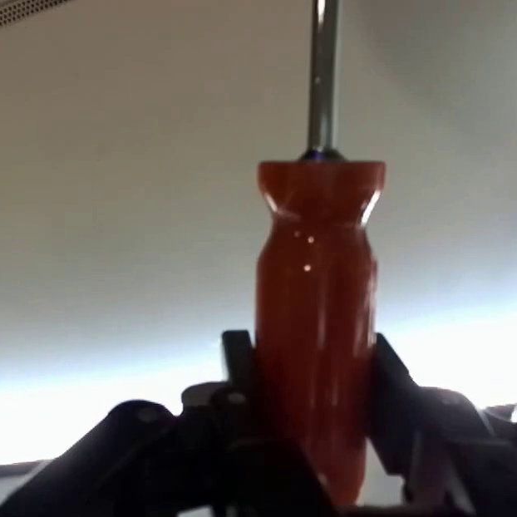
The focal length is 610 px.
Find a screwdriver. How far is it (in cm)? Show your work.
Location: (318, 267)
Edge pixels: (264, 248), (372, 254)
Size in the image = √((372 − 264)² + (254 − 248)²) = 108 px
Real size ≈ 2.5 cm
Distance from the camera = focal length × real size ÷ size in the image = 610 × 2.5 ÷ 108 = 14.1 cm
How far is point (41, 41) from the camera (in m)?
0.429
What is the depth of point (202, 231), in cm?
47.7
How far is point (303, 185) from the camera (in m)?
0.138
